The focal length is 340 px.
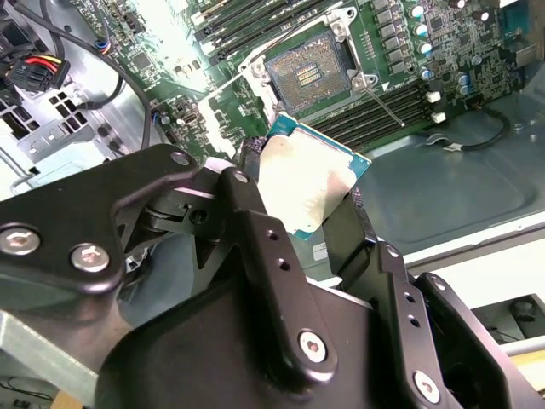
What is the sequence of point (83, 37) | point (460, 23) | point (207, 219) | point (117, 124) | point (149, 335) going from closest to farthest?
point (149, 335)
point (207, 219)
point (460, 23)
point (83, 37)
point (117, 124)

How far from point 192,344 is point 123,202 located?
3.9 cm

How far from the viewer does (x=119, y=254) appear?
6.8cm

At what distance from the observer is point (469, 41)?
0.266 metres

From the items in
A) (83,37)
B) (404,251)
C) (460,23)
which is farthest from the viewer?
(83,37)

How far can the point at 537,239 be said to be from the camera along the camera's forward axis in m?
0.186

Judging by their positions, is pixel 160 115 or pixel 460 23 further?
pixel 160 115

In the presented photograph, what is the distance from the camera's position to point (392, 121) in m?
0.305

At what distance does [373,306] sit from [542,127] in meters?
0.220

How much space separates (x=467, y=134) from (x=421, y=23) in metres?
0.096

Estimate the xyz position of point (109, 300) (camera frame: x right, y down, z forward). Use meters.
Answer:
(-0.031, 0.019, 0.064)

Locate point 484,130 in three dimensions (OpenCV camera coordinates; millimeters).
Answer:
(173, -58, 271)

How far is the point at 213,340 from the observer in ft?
0.207

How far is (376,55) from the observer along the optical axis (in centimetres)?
27.4

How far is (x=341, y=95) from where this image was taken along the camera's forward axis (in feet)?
0.960

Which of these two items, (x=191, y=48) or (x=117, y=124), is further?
(x=117, y=124)

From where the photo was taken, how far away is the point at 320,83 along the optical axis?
0.287 metres

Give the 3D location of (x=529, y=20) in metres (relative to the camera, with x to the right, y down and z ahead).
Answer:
(0.188, -0.133, 0.244)

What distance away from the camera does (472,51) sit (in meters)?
0.270

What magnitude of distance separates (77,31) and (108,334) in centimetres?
30.4

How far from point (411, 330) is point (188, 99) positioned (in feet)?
0.893
